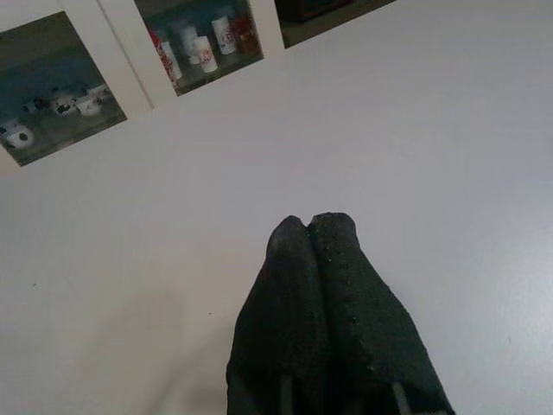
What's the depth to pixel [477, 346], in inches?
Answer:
5.3 inches
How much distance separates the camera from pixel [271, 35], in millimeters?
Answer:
843 millimeters
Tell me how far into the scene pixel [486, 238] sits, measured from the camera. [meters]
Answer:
0.169 meters
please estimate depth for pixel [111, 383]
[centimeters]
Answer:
15.9 centimeters
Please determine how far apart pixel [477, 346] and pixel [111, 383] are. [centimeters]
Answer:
15.5 centimeters
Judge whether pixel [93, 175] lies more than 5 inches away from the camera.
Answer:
yep
